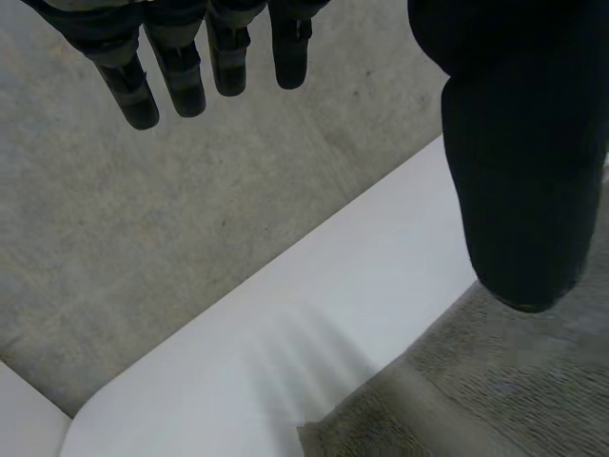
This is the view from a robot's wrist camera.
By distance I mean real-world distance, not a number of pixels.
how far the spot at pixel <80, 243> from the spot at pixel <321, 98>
42.8 centimeters
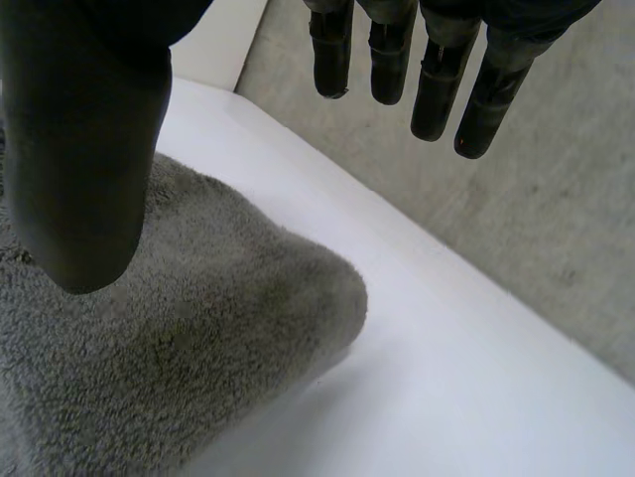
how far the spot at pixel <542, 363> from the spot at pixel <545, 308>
13.5 centimeters
